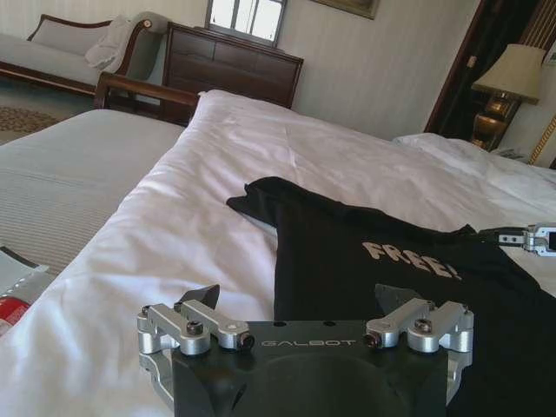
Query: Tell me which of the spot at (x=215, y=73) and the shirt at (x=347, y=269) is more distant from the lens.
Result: spot at (x=215, y=73)
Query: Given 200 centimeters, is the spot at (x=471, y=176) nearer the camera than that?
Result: Yep.
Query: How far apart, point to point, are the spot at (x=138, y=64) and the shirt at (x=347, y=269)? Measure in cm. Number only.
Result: 301.5
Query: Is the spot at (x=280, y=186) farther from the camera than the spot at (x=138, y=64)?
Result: Nope.
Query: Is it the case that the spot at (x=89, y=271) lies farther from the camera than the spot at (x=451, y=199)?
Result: Nope.
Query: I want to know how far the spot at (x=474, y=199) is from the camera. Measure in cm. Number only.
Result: 103.1
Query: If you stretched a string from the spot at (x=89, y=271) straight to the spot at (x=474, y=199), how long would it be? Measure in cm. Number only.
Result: 104.4
